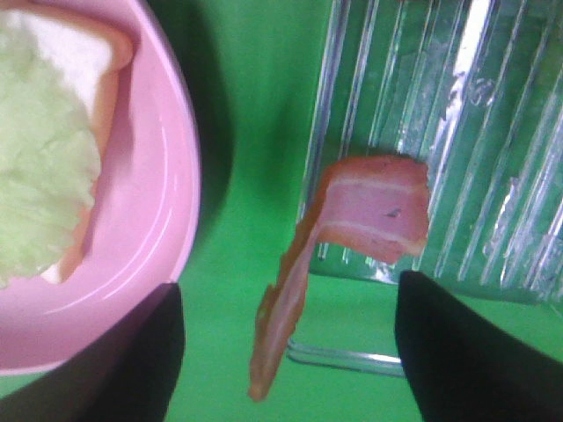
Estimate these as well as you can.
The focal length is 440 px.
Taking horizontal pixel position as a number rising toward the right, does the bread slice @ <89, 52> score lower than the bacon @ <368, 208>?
yes

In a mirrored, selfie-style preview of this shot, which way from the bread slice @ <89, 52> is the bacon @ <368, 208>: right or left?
left

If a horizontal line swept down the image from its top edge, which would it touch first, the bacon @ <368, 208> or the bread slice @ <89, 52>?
the bread slice

